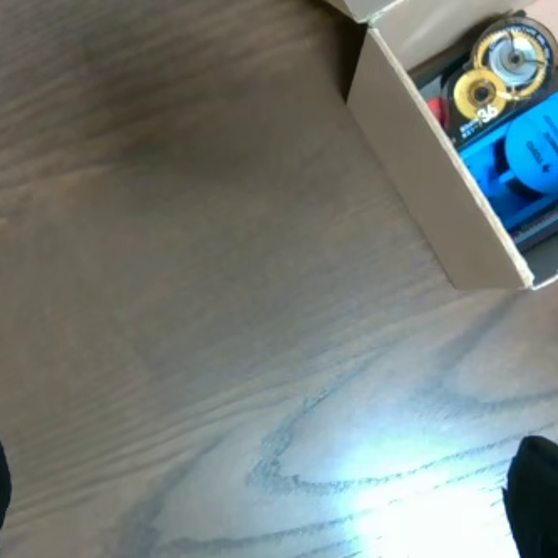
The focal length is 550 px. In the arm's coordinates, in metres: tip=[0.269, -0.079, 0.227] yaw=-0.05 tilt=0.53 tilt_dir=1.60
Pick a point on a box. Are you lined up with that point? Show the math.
Box: pixel (421, 7)
Going straight down, the gripper lands at: (269, 359)
Error right in the picture ≈ 0.072 m
Error up in the picture ≈ 0.168 m
Picture right, in the arm's axes = (cos(yaw), sin(yaw)) = (cos(-0.05), sin(-0.05)) = (0.999, -0.050)
Picture up, in the arm's axes = (-sin(yaw), cos(yaw)) = (0.050, 0.999)
Move = error right × picture right + error up × picture up = 0.072 × (0.999, -0.050) + 0.168 × (0.050, 0.999) = (0.080, 0.164) m
New position = tip + move = (0.269, -0.079) + (0.080, 0.164) = (0.349, 0.085) m
Length of the move = √(0.080² + 0.164²) = 0.182 m
Lined up (within 0.02 m)? 0.182 ≥ 0.02, so no
